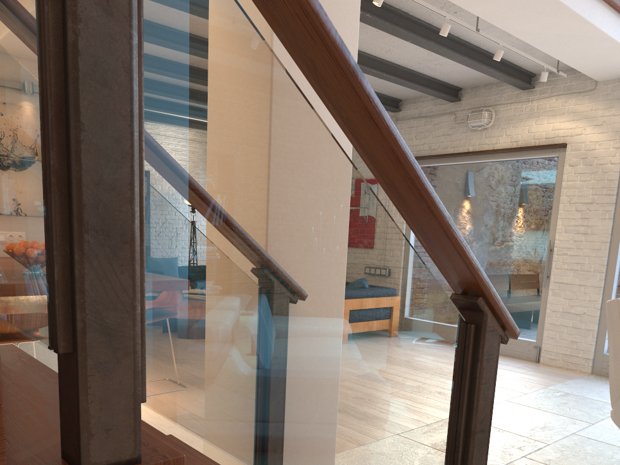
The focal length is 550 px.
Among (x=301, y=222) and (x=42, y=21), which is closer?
(x=42, y=21)

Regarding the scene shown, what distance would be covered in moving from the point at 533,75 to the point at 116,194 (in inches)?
245

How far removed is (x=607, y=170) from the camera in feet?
18.3

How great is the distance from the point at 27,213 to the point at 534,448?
3.44 meters

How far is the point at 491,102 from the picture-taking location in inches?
260

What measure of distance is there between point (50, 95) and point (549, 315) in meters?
5.99

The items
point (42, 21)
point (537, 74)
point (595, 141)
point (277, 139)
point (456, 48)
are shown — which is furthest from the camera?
point (537, 74)

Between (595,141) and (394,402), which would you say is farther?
(595,141)

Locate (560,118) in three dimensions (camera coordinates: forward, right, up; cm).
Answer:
(598, 257, 114)

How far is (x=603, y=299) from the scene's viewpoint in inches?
217

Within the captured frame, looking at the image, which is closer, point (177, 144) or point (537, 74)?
point (177, 144)

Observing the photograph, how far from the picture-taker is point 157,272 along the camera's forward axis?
836mm

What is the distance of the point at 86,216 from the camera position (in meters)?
0.73

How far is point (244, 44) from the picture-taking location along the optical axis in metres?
0.94

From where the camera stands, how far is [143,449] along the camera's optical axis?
83cm

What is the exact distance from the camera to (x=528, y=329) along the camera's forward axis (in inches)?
241

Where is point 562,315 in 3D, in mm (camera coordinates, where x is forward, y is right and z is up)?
(5758, 2661, -869)

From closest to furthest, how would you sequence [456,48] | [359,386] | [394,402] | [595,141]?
[359,386] < [394,402] < [456,48] < [595,141]

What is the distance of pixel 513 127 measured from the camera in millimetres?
6367

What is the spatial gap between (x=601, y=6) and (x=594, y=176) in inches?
70.4

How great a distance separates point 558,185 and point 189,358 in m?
5.85

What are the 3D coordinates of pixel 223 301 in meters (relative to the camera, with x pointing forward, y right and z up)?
(0.91, -0.14, -0.11)

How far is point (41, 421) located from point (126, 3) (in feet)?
2.24
